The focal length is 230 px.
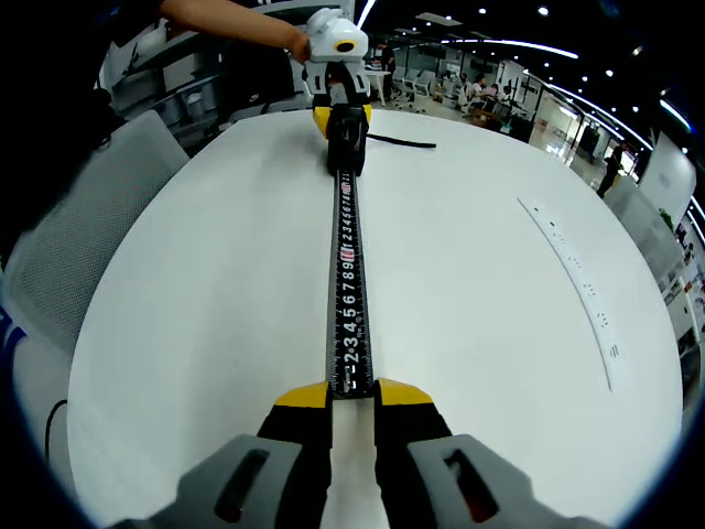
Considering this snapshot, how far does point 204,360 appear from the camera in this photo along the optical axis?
128 mm

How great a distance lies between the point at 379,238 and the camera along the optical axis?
206 millimetres

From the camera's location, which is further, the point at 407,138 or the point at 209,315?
the point at 407,138

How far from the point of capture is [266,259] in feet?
0.607

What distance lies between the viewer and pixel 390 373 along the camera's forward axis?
5.29 inches

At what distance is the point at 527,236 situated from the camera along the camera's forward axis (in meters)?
0.227

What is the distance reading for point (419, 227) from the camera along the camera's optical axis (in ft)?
0.715

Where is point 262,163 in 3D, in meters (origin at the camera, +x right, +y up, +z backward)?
(-0.139, 0.161, -0.296)

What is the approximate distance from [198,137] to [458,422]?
1.572m

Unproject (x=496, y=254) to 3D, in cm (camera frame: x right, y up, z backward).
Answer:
(14.0, 1.9, -20.4)

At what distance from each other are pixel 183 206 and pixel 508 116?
5.190 meters

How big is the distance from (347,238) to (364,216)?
49 mm

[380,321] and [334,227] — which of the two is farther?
[334,227]

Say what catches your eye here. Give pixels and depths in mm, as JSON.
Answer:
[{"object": "tape measure case", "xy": [347, 137], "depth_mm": 234}, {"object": "blade", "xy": [349, 287], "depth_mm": 155}]

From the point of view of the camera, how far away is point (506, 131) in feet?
10.503

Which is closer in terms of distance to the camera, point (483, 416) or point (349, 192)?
point (483, 416)

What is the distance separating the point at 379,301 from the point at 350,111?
0.710ft

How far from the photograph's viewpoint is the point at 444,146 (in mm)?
380
